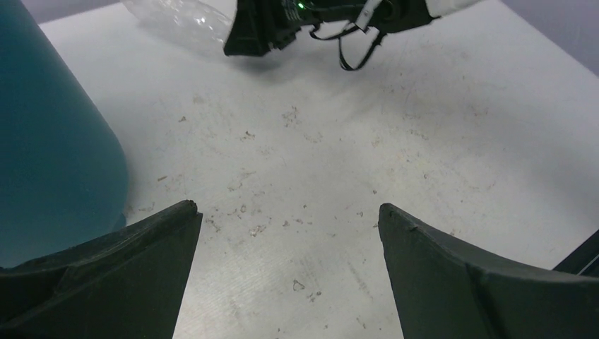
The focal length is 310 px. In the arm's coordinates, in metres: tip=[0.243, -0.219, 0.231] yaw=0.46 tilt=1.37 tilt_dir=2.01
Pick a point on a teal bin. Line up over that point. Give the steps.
Teal bin: pixel (63, 166)
Spot straight below the gripper: (276, 279)
Offset right in the image ~ -0.171 m
Offset up in the image ~ 0.057 m
Image right, in the arm's axes = (cos(yaw), sin(yaw)) = (cos(0.46), sin(0.46)) = (0.896, 0.444)
Image up, in the arm's axes = (-sin(yaw), cos(yaw)) = (-0.444, 0.896)
Move = offset right * image right + offset up * image up = -0.171 * (0.896, 0.444) + 0.057 * (-0.444, 0.896) = (-0.179, -0.025) m
Goal = tip + move = (0.243, -0.219) + (-0.179, -0.025) = (0.064, -0.244) m
Length of the move = sqrt((-0.179)**2 + (-0.025)**2) = 0.181 m
Lined up before moving (within 0.02 m)? 0.181 >= 0.02, so no
